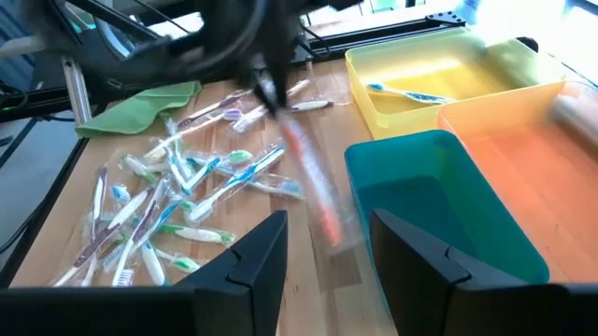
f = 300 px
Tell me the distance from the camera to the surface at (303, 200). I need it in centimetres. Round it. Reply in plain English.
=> It's 38 centimeters away.
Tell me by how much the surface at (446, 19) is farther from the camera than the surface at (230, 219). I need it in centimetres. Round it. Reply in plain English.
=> 26 centimeters more distance.
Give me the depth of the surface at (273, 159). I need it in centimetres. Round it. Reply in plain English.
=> The depth is 43 centimeters.
